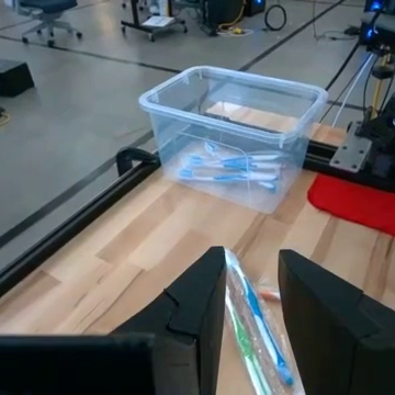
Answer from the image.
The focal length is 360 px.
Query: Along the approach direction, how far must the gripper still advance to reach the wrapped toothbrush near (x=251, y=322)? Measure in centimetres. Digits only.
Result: 23
